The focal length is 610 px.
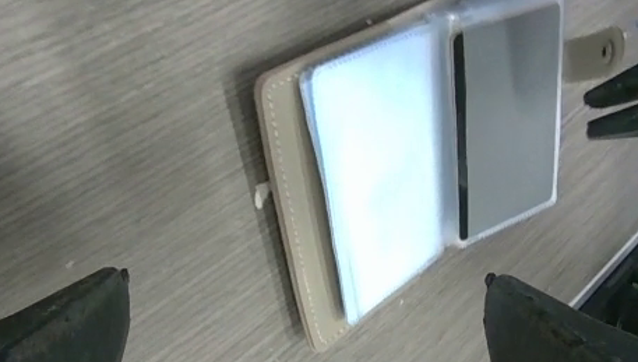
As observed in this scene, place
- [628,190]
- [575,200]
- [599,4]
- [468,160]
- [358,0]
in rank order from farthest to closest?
[628,190]
[575,200]
[599,4]
[468,160]
[358,0]

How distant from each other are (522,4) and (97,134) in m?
0.16

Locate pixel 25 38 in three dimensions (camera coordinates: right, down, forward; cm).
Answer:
(-6.7, -3.2, 13.8)

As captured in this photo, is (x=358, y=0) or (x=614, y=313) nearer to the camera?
(x=358, y=0)

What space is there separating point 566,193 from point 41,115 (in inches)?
11.12

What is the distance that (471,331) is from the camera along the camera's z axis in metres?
0.31

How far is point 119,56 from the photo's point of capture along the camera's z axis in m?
0.15

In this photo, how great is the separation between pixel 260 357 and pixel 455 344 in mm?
127

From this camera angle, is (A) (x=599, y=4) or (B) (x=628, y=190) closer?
(A) (x=599, y=4)

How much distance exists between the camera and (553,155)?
266 millimetres

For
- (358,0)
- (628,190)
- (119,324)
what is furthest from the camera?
(628,190)

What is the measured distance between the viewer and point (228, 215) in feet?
0.62

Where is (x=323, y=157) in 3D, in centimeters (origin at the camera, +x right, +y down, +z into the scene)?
(0.1, -0.7, 18.8)

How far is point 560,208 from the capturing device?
13.35 inches

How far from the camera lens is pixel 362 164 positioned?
0.20 metres

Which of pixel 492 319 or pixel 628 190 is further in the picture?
pixel 628 190

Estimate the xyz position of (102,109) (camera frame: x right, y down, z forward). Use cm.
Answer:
(-5.5, -1.8, 15.4)

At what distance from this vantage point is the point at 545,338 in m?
0.11

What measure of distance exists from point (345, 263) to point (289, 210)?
31 mm

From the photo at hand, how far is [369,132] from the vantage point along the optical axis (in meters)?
0.20

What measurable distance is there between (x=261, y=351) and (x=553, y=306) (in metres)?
0.12

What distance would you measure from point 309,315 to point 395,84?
0.280 feet

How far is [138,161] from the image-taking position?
0.16m
